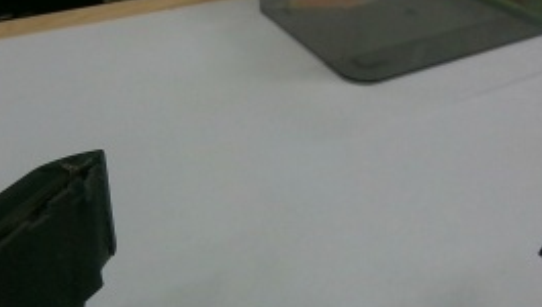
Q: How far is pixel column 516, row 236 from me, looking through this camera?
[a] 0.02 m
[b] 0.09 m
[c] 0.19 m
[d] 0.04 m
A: [c]
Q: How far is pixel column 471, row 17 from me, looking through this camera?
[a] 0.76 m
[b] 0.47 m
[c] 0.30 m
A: [c]
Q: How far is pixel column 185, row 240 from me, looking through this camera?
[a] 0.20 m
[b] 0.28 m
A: [a]
